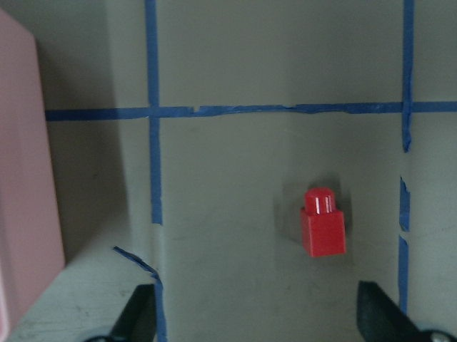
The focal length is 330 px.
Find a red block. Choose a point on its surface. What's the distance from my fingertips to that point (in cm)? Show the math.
Where the fingertips would meet: pixel (254, 290), depth ≈ 16.0 cm
Red block: pixel (323, 221), depth ≈ 28.8 cm
Ahead = object depth - fingertip depth = 28.8 - 16.0 = 12.8 cm
Right of the fingertips ≈ 6.9 cm
Down from the fingertips ≈ -1.4 cm
Total distance = sqrt(ahead^2 + right^2 + down^2) = sqrt(12.8^2 + 6.9^2 + (-1.4)^2) = 14.6 cm
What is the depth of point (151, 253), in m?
0.317
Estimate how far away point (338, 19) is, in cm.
30.3
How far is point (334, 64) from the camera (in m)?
0.307
